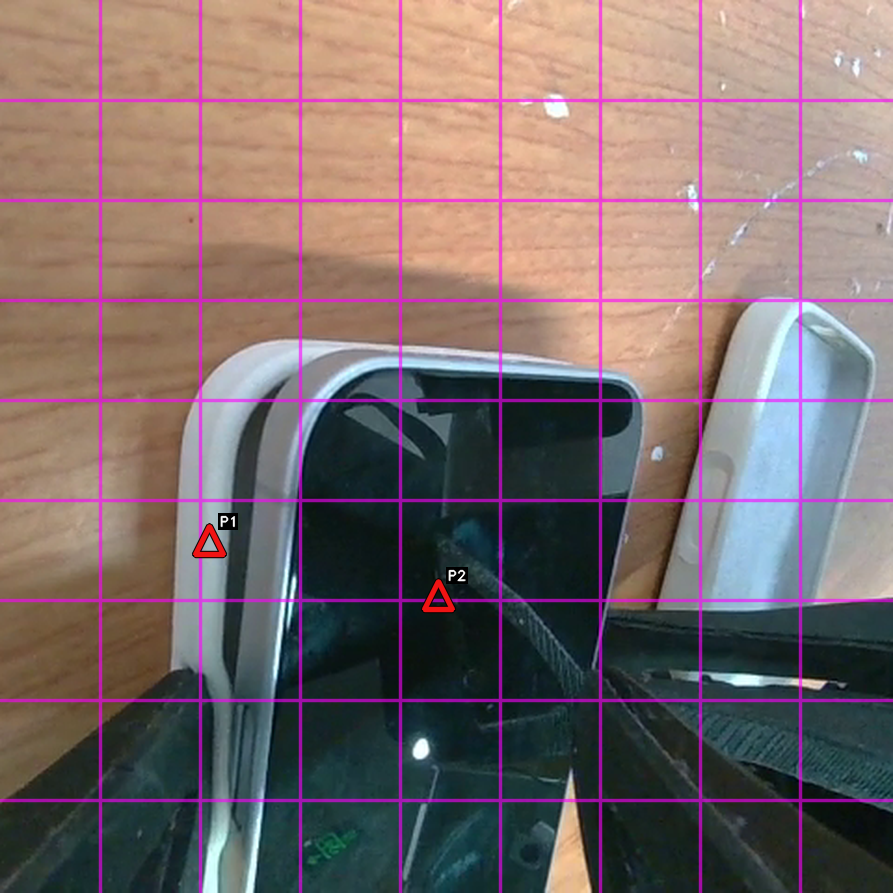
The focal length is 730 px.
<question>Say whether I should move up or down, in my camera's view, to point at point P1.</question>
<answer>Up.</answer>
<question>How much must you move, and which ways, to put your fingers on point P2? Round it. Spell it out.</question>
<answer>Right one centimetre / up one centimetre / forward one centimetre.</answer>
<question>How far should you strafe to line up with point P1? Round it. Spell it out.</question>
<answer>Left two centimetres.</answer>
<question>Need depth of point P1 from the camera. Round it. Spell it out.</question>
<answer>Nine centimetres.</answer>
